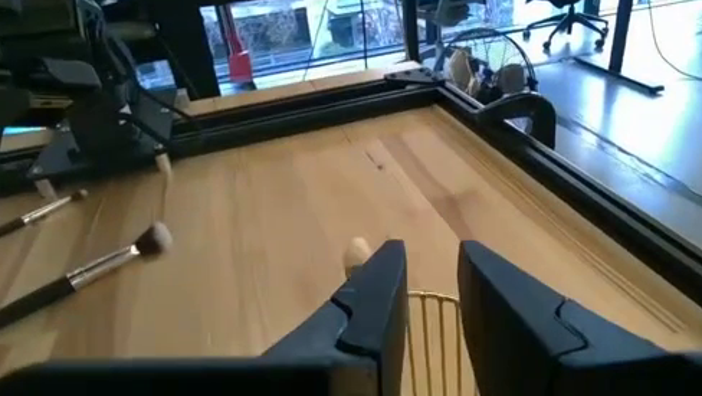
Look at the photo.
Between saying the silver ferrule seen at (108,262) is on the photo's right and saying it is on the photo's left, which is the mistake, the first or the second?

the first

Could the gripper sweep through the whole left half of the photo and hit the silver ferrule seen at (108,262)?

yes

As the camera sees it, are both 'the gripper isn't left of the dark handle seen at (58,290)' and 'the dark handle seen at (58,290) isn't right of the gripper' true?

yes

